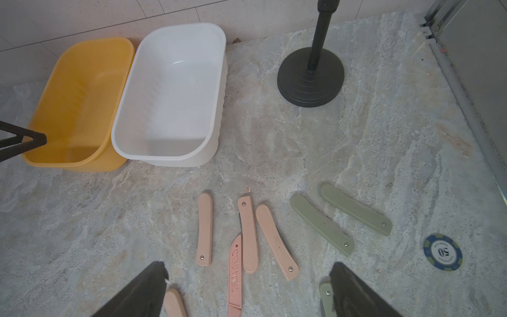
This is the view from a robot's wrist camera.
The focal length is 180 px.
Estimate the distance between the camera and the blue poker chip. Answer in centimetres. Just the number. 22.7
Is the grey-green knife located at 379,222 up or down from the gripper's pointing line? down
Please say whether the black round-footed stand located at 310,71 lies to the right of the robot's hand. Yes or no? yes
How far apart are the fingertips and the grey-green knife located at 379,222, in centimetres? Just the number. 23.2
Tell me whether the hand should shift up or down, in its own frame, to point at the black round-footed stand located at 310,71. up
